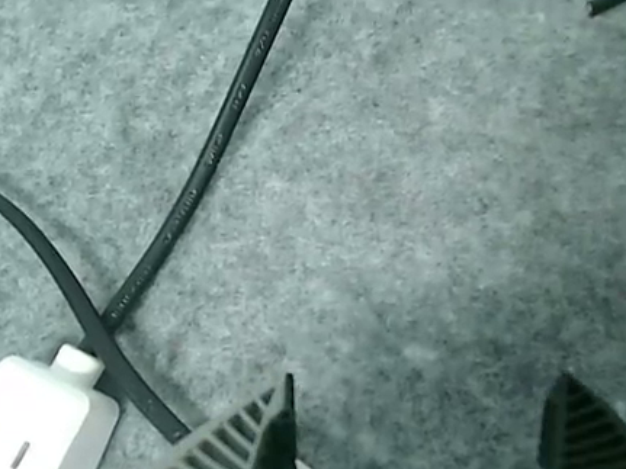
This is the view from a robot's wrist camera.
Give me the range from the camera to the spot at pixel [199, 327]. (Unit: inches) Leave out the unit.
6.7
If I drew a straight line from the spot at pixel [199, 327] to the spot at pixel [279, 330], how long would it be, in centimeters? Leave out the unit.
2.1
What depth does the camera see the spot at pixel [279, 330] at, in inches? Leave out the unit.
6.5
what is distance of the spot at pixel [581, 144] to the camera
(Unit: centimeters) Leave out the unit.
15.7
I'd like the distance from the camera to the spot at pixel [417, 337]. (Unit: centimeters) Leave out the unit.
15.5
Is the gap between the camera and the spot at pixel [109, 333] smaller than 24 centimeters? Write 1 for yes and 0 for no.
1
